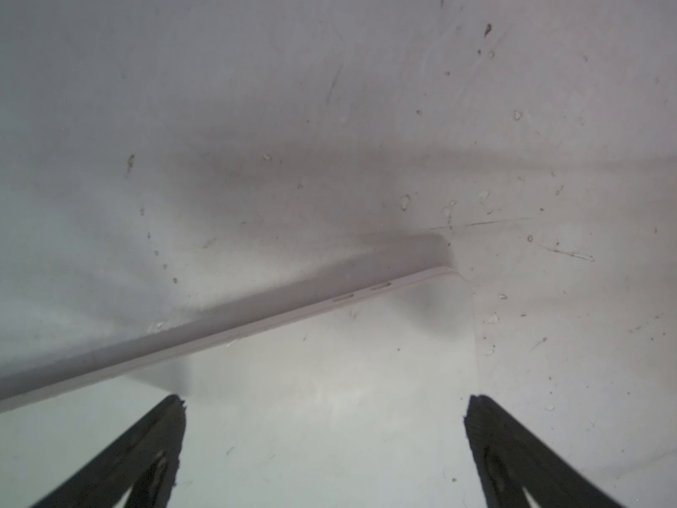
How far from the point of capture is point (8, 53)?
7.6 cm

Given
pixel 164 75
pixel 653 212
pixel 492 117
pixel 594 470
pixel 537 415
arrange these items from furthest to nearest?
pixel 594 470 → pixel 537 415 → pixel 653 212 → pixel 492 117 → pixel 164 75

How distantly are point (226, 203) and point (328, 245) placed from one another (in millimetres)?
39

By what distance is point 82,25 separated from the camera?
78 millimetres

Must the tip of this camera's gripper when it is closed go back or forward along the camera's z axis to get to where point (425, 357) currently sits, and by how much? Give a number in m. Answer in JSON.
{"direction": "forward", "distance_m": 0.033}

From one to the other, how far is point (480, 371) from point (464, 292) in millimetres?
41

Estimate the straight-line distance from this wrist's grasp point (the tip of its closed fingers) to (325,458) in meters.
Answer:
0.048

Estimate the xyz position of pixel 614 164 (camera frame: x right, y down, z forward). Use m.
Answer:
(0.114, -0.035, 0.121)

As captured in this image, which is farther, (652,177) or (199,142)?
(652,177)

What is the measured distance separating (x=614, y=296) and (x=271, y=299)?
0.162 metres

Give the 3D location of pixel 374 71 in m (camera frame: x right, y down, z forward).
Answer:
(0.012, -0.057, 0.095)

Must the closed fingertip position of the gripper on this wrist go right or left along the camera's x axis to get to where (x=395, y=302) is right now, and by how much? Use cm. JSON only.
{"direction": "right", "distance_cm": 2.6}

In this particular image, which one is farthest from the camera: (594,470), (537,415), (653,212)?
(594,470)

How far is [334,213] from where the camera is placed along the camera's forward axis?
0.105 metres

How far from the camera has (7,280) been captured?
9.0cm

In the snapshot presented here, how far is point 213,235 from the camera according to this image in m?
0.099

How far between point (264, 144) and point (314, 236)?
0.112 feet

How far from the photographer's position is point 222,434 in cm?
11.8

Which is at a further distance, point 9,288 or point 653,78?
point 653,78

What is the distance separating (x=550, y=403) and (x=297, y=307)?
0.144 metres

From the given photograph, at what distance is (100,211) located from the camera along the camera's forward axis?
3.56 inches

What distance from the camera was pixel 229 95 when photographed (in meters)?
0.089

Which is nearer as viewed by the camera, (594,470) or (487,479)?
(487,479)

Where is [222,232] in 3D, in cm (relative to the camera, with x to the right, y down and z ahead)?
(-4.1, -0.7, 9.9)

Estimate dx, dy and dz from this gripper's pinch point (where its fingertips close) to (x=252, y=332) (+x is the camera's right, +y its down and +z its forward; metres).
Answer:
(-0.031, -0.021, 0.015)

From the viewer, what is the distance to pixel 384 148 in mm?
102

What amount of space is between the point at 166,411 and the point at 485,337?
0.421ft
